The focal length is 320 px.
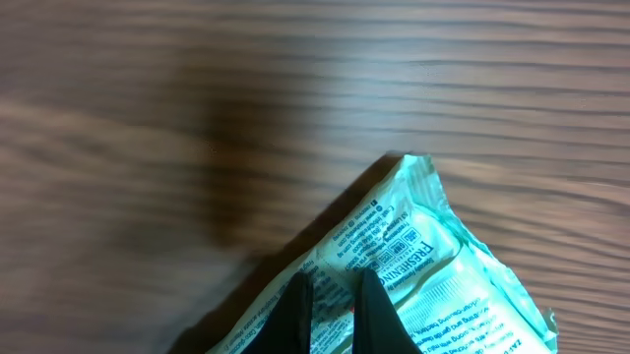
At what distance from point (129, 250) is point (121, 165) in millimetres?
29

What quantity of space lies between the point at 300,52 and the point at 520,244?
0.346ft

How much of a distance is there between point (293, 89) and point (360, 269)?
59mm

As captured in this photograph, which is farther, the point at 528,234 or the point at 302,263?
the point at 528,234

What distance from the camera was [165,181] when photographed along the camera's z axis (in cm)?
10.6

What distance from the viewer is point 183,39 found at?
98mm

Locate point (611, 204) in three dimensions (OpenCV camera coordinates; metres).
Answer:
(0.111, 0.010, 0.119)

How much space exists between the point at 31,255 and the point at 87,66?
6.6 centimetres

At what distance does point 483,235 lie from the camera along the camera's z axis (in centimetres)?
11.7

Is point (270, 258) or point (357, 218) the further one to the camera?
point (270, 258)

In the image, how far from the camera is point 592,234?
121 millimetres

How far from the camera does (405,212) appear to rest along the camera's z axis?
3.55 inches

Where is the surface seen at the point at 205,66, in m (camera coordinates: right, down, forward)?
(-0.035, -0.035, 0.100)

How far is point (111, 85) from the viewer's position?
9.9 centimetres

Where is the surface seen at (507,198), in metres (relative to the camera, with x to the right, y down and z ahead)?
(0.069, 0.007, 0.115)

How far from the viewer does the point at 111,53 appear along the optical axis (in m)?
0.10

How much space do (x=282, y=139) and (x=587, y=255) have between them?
124 mm

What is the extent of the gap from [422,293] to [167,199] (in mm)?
85

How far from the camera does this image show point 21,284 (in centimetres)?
10.8

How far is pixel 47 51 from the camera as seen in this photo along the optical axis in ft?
0.32
